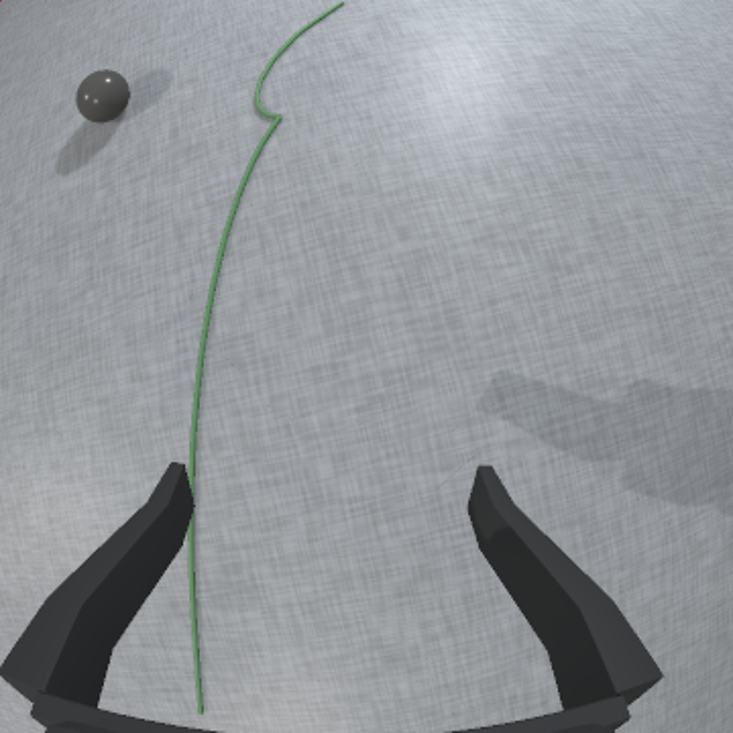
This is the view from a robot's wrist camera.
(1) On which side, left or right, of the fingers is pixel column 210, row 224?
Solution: left
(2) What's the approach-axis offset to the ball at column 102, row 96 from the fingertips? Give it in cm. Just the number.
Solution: 20.0
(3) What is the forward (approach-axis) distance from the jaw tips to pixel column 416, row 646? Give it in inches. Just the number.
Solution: 0.6
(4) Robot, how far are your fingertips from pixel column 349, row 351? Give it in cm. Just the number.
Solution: 11.0
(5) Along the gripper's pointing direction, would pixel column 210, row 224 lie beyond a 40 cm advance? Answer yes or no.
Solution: no
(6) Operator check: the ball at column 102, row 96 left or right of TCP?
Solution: left
